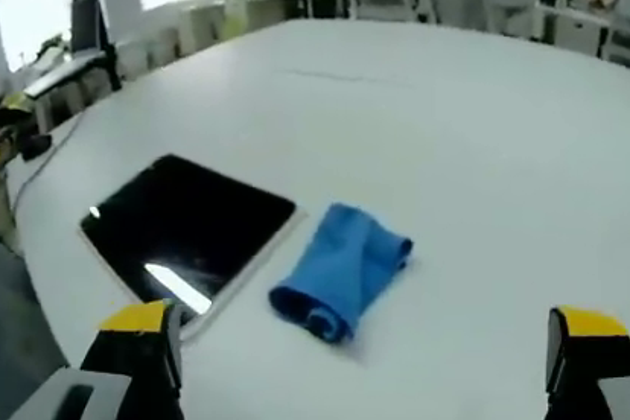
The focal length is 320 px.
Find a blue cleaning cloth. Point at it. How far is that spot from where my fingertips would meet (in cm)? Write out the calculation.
Where the fingertips would meet: at (379, 297), depth ~ 12.8 cm
Blue cleaning cloth: at (352, 260), depth ~ 20.3 cm
Forward = object depth - fingertip depth = 20.3 - 12.8 = 7.5 cm
Right of the fingertips ~ -1.2 cm
Down from the fingertips ~ 0.6 cm
Straight-line distance = sqrt(forward**2 + right**2 + down**2) = sqrt(7.5**2 + (-1.2)**2 + 0.6**2) = 7.6 cm
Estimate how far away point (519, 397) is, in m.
0.135
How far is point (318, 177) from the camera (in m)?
0.328
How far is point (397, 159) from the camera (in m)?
0.350
